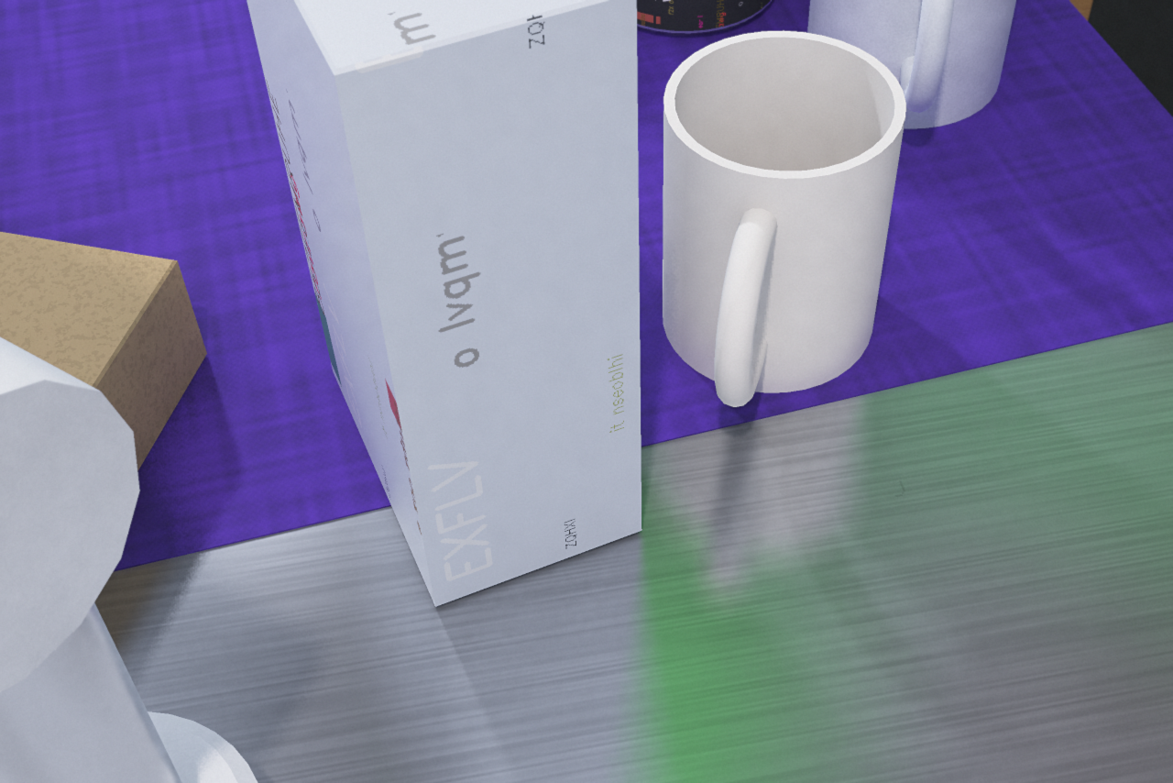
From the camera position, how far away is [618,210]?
33.0 centimetres

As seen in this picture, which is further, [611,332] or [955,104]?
[955,104]

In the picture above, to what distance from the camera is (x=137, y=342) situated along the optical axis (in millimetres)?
427

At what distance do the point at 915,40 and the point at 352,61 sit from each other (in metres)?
0.28

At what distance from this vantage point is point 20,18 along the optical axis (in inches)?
23.71

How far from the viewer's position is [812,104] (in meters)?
0.45

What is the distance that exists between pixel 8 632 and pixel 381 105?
0.388ft

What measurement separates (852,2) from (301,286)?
0.21m

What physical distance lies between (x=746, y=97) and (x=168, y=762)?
25.3cm

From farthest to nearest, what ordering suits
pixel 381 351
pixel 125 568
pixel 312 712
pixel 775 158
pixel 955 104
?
pixel 955 104, pixel 775 158, pixel 125 568, pixel 312 712, pixel 381 351

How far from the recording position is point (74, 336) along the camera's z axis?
422mm

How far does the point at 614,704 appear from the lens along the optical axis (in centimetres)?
38.5

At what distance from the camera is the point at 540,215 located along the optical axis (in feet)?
1.06

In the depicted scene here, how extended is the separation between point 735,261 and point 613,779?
13.5 cm

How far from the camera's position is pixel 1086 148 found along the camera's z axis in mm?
526

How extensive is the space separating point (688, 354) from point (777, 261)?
0.06 m

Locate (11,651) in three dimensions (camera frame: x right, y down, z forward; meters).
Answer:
(-0.088, 0.040, 0.230)

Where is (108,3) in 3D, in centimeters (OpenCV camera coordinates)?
(-19.3, -15.7, 60.8)

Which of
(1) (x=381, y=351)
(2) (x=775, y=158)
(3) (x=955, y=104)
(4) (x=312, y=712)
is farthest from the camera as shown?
(3) (x=955, y=104)

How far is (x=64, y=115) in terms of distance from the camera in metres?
0.56

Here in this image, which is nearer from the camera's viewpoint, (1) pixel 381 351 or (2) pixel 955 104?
(1) pixel 381 351

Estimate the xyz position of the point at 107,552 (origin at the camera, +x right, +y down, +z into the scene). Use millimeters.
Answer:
(-77, 26, 241)

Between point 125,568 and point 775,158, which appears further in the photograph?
point 775,158
